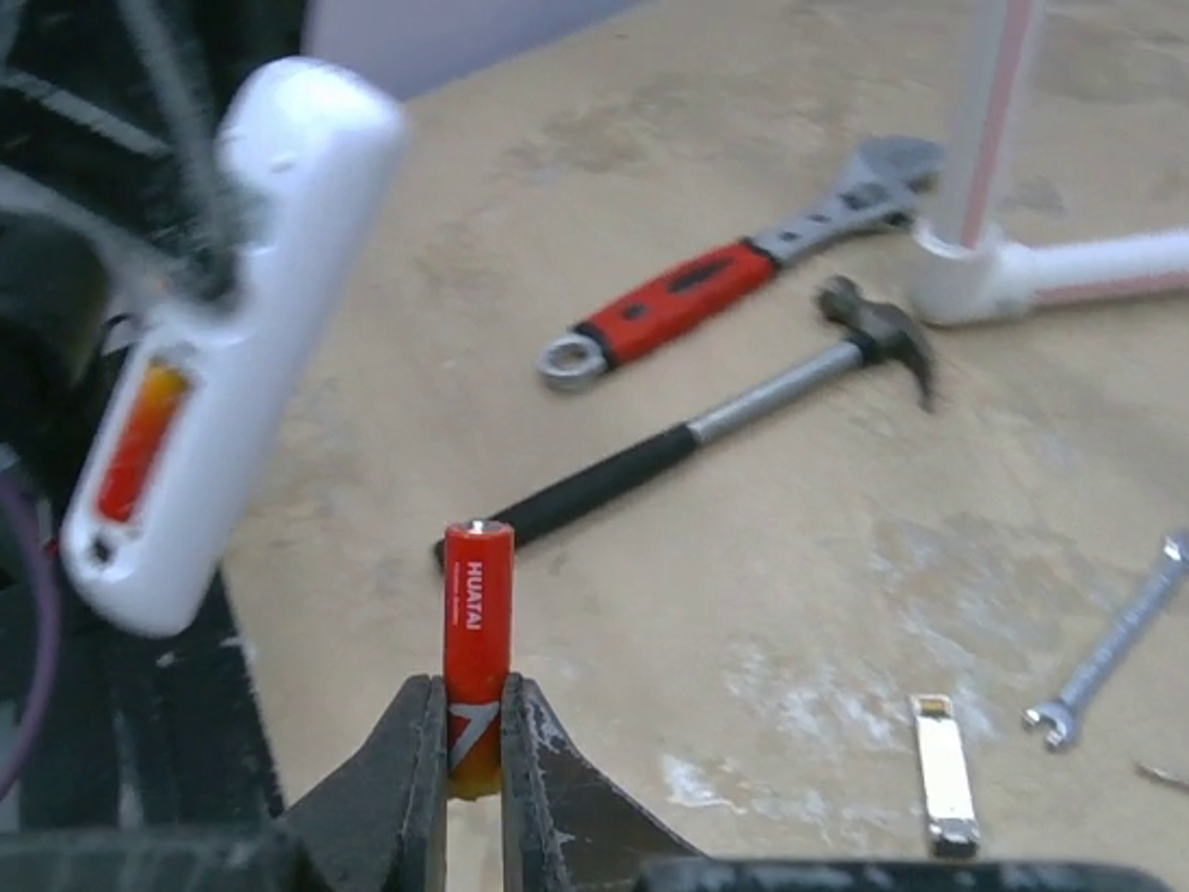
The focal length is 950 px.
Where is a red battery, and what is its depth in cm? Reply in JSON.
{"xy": [476, 619], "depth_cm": 13.8}
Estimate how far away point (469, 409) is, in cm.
47.7
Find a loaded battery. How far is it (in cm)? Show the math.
Position in the image: (139, 435)
Edges: (107, 519), (172, 367)
Size in the image = √((172 - 107)² + (519 - 367)²) = 165 px
Actual size ≈ 4.2 cm
Distance = focal length × actual size / size in the image = 950 × 4.2 / 165 = 24.2 cm
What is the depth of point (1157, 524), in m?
0.358
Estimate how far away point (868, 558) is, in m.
0.377
